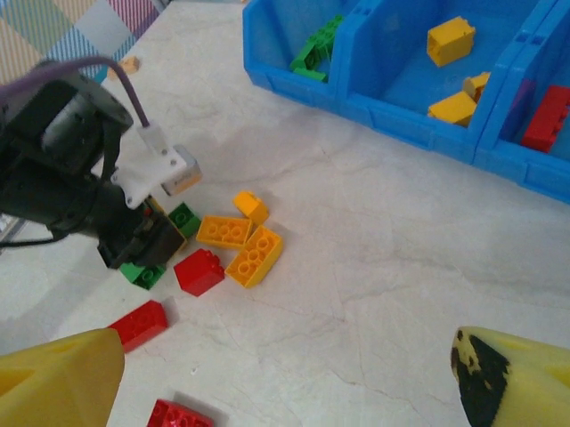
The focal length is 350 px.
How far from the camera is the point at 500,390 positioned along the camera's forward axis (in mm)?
73

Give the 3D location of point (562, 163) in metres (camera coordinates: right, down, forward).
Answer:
(0.221, -0.040, 0.272)

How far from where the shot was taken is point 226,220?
40.1cm

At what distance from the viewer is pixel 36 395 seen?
6.3cm

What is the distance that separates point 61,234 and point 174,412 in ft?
0.635

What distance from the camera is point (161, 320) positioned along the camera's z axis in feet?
1.240

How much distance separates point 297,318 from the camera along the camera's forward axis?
34.3 cm

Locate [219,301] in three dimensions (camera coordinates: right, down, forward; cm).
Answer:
(-6.7, 9.4, 38.0)

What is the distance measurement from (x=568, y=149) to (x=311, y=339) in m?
0.302

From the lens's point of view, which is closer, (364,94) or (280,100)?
(364,94)

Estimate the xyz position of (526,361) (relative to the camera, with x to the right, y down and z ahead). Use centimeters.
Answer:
(4.9, 2.9, 6.9)

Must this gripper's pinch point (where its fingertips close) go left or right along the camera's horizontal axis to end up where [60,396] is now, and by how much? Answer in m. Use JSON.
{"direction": "left", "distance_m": 0.046}

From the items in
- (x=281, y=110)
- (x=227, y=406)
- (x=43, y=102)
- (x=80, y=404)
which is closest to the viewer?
(x=80, y=404)

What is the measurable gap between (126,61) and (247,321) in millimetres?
564

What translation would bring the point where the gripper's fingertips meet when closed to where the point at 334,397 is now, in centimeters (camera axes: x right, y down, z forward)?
(4.5, 12.3, 20.8)

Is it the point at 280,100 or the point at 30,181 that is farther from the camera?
the point at 280,100

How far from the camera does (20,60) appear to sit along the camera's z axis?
623 mm

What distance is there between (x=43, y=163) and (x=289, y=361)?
0.867 ft

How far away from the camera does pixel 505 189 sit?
0.332 metres

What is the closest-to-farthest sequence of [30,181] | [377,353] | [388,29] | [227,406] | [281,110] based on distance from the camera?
[30,181], [377,353], [227,406], [388,29], [281,110]

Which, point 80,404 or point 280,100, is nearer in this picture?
point 80,404

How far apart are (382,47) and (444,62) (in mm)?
91

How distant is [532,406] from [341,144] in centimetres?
37.7

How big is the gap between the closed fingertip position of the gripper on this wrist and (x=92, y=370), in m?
0.047

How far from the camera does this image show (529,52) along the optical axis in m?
0.261

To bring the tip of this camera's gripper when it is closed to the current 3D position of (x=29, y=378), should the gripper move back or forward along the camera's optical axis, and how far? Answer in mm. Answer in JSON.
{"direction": "back", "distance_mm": 27}

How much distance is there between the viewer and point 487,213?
1.075 feet
